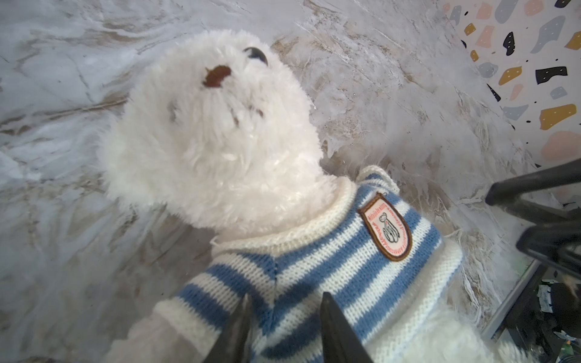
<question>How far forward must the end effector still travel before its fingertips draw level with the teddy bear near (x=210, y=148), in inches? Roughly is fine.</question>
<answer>1in</answer>
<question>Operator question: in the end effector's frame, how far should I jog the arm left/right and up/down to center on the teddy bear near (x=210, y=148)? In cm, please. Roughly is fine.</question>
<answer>3cm to the left, 6cm up</answer>
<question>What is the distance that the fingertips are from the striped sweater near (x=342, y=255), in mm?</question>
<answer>36mm</answer>
